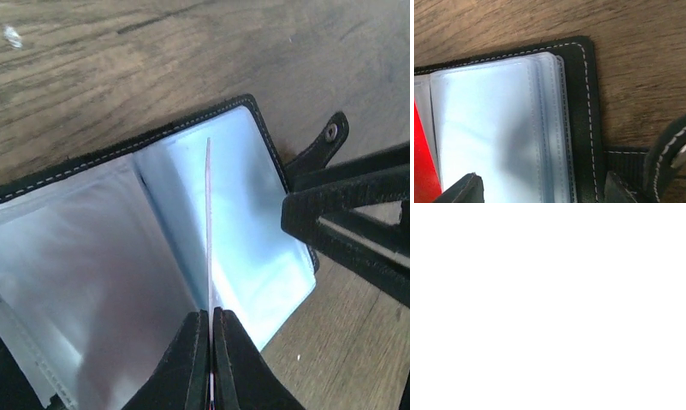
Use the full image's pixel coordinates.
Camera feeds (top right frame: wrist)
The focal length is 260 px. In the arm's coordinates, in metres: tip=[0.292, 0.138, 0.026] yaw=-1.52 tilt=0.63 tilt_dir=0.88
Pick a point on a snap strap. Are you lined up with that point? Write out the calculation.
Snap strap: at (680, 149)
Where the gripper would land if it went straight down: (547, 187)
Error right in the picture ≈ 0.044 m
Error up in the picture ≈ 0.018 m
Picture right, in the arm's axes = (cos(yaw), sin(yaw)) = (cos(-1.52), sin(-1.52)) = (0.051, -0.999)
Picture up, in the arm's axes = (-sin(yaw), cos(yaw)) = (0.999, 0.051)
Move = error right × picture right + error up × picture up = 0.044 × (0.051, -0.999) + 0.018 × (0.999, 0.051) = (0.020, -0.043) m
Goal = tip + move = (0.292, 0.138) + (0.020, -0.043) = (0.312, 0.095) m
Distance to move = √(0.020² + (-0.043)²) = 0.047 m
Lined up (within 0.02 m)? 0.047 ≥ 0.02, so no
